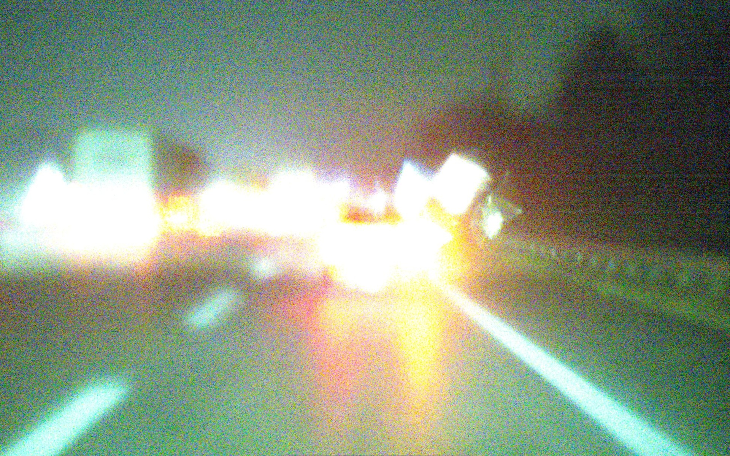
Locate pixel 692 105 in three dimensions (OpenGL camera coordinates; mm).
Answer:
(7870, 2789, -31024)

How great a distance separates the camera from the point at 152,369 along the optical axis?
39.5 ft

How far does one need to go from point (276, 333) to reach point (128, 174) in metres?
27.8

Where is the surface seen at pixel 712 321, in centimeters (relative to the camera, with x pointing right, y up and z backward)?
(481, -134, -1791)

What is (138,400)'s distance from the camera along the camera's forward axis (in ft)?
33.9

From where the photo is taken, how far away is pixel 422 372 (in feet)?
39.0

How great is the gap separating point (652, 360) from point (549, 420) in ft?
13.1

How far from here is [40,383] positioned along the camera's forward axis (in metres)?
11.0

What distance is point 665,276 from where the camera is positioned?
79.4 feet

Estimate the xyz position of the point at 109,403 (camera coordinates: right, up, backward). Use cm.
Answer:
(-192, -136, -986)

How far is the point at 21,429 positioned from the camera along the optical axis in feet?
29.3

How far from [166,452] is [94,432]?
86cm

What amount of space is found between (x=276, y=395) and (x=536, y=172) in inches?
2222

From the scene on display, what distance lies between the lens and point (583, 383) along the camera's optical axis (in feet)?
36.2

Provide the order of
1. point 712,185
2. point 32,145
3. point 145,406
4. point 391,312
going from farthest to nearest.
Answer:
point 32,145 > point 712,185 > point 391,312 > point 145,406

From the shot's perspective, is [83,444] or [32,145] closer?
[83,444]

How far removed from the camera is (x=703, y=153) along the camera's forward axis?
30174mm

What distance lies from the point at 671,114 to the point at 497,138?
1362 inches

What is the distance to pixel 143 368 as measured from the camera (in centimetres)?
1213

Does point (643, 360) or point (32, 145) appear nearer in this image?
point (643, 360)

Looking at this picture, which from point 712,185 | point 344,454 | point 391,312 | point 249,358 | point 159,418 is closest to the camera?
point 344,454

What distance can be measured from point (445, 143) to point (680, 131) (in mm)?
35739

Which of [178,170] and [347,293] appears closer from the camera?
[347,293]
